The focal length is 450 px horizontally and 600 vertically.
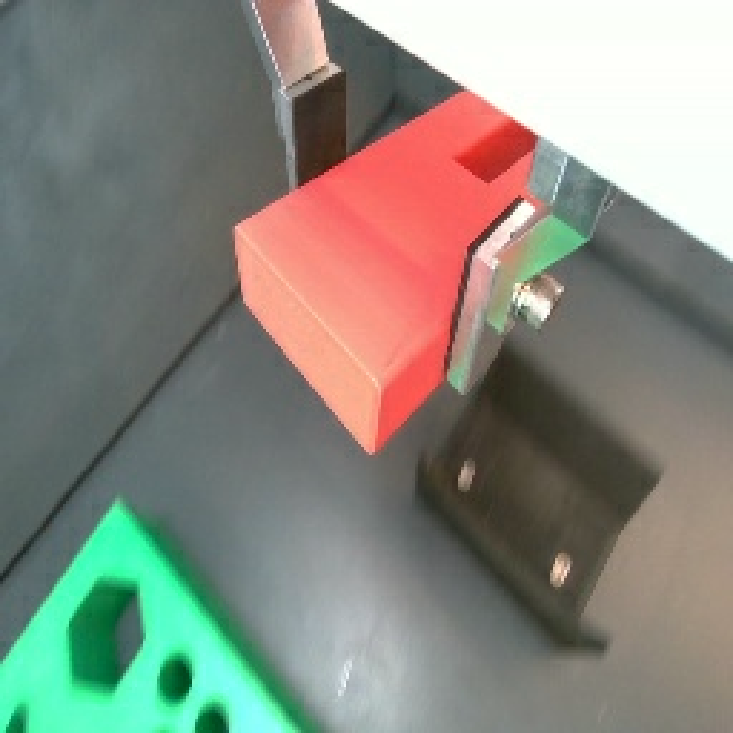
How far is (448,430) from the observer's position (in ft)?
1.134

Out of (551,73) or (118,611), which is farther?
(118,611)

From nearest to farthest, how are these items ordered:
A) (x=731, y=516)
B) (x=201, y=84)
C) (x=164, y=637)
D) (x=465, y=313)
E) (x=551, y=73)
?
(x=551, y=73) → (x=465, y=313) → (x=164, y=637) → (x=731, y=516) → (x=201, y=84)

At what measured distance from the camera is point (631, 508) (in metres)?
0.298

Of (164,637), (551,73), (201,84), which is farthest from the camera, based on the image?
(201,84)

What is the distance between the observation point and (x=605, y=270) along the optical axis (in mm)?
376

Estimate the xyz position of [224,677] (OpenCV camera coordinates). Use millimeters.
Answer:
(-78, 135, 260)

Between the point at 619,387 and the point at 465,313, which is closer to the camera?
the point at 465,313

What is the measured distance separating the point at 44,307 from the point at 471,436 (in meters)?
0.326

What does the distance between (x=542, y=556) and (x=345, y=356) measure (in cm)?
24.5

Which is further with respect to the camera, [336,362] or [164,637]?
[164,637]

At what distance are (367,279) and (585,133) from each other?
0.073 metres

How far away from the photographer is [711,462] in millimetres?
318

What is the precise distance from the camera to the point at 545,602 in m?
0.246

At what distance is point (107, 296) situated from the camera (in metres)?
0.350

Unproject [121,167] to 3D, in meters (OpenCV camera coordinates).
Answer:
(-0.182, -0.117, 0.342)

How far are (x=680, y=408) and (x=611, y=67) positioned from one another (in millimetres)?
346

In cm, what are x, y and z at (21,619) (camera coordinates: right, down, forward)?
(-25.1, 14.0, 33.2)

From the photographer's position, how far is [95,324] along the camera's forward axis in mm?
349

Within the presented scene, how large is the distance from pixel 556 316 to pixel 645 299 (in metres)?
0.073

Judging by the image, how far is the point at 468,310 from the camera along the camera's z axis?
11.8cm

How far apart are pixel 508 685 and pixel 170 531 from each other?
25.5 cm

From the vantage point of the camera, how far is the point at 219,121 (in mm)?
372
